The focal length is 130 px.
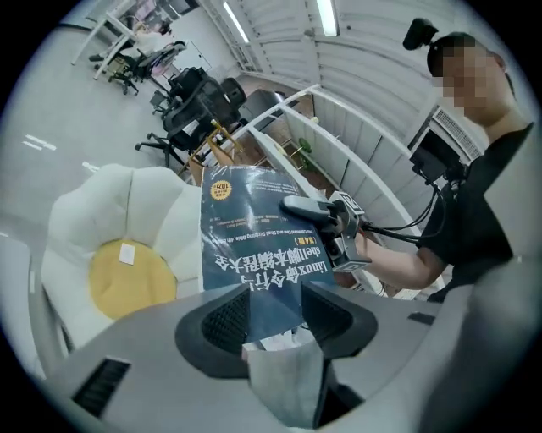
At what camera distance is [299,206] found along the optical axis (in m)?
0.189

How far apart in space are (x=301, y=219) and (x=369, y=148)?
5.174 feet

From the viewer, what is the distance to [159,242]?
470mm

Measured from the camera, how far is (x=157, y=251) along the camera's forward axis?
469 millimetres

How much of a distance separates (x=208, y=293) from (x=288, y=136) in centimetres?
211.5

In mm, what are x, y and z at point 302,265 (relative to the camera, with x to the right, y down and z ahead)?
(37, 59, 158)

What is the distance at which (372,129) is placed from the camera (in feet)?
3.192

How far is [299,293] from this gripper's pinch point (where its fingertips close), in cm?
4.6

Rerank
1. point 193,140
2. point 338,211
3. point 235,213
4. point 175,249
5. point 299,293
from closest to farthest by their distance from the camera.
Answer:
point 299,293 → point 235,213 → point 338,211 → point 175,249 → point 193,140

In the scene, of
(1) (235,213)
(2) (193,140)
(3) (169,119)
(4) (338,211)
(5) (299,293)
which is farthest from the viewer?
(2) (193,140)

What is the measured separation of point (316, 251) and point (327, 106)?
1837mm

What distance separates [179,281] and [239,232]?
0.583 m

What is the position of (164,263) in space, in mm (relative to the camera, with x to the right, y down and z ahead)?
(-507, 206, 474)

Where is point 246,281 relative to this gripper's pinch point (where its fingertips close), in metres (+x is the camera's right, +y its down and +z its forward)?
(-0.038, 0.013, 0.018)

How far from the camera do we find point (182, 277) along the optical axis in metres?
0.485

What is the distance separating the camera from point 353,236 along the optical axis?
20.5cm

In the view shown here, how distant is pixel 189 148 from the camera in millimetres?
1245

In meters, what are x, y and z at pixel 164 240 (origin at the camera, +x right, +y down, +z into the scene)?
(-0.496, 0.097, 0.477)

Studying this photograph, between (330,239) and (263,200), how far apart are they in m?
0.128

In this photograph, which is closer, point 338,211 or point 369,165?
point 338,211

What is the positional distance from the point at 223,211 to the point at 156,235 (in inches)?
22.04

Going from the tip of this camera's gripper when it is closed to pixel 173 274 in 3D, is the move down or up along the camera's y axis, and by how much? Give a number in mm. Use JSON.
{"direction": "down", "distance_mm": 204}

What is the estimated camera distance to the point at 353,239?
199 mm

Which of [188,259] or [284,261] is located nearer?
[284,261]

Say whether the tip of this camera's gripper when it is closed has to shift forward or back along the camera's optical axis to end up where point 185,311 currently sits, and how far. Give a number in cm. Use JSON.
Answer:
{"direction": "back", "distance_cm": 6.2}

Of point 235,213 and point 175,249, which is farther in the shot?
point 175,249

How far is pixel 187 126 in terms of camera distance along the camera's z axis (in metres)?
1.005
